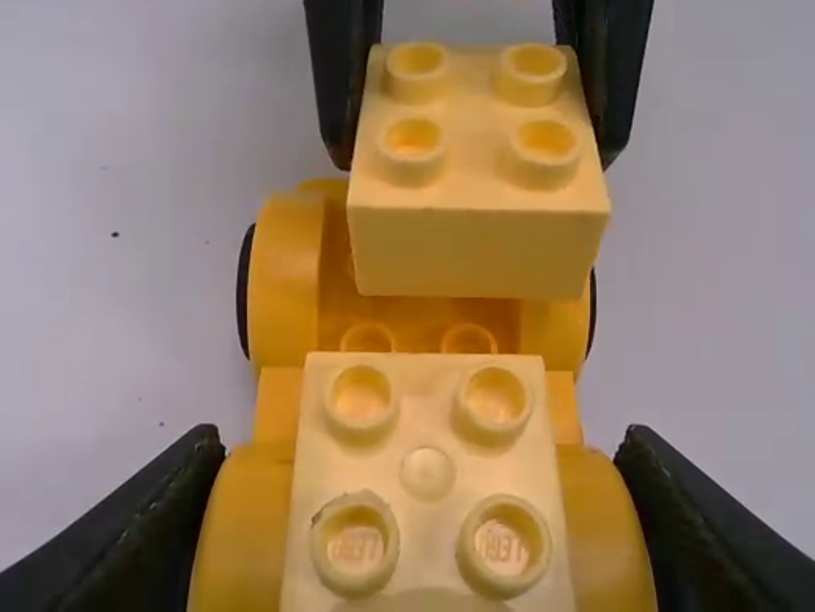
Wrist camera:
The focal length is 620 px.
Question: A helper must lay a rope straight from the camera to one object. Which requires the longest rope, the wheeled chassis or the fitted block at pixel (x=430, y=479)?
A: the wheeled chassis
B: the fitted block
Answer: A

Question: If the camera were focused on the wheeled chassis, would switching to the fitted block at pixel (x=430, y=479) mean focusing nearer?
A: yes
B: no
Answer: A

